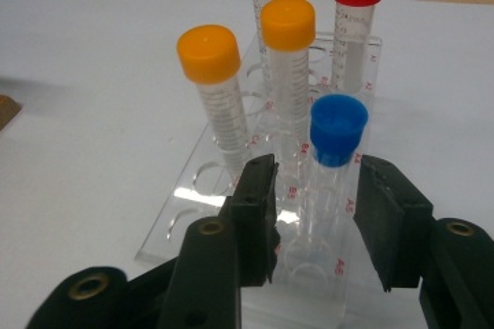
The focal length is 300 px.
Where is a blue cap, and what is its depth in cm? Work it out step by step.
Position in the image: (339, 113)
Endpoints: (338, 95), (338, 166)
Size in the image = 166 - 95 = 71 px
Real size ≈ 2.2 cm
Distance from the camera = focal length * real size / size in the image = 300 * 2.2 / 71 = 9.3 cm
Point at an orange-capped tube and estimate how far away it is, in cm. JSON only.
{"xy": [207, 52], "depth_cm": 9.8}
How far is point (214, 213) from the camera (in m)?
0.113
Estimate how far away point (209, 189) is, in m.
0.128
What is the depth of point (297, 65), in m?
0.120
